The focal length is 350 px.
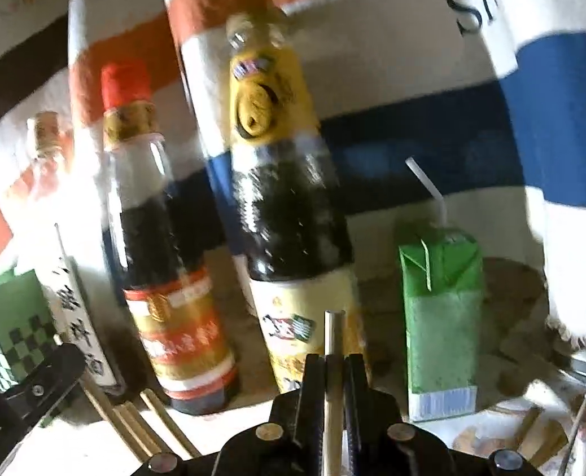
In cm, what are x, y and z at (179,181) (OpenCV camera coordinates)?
(-8.0, -4.0, 23.5)

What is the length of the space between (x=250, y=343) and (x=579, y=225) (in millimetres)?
225

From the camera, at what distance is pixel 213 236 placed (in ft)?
0.805

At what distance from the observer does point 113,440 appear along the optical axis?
0.735 feet

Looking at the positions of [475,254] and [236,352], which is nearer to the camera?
[475,254]

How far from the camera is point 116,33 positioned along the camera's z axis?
0.718 ft

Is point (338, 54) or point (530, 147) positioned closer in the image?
point (530, 147)

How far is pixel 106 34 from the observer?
0.217 m

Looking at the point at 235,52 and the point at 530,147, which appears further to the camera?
the point at 235,52

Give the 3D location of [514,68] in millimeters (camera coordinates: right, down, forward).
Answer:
(108, -91, 135)

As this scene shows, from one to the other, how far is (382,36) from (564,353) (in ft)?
0.776

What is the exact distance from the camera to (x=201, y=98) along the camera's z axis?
0.648ft

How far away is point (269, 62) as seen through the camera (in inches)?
6.29

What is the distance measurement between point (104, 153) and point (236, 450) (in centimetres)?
23.9

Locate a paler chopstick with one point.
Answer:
(332, 459)

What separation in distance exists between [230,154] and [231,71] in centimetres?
5.0

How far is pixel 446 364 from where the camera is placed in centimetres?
16.4

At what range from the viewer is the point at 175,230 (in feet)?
0.723
